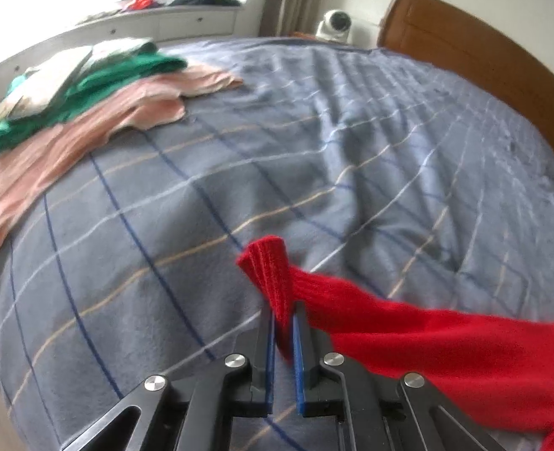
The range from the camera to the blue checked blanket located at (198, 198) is 15 centimetres.
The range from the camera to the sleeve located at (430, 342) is 11 centimetres.
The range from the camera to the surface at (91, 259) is 11 centimetres.
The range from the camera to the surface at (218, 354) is 10 centimetres.
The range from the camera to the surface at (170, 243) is 13 centimetres.
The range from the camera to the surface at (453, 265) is 17 centimetres.
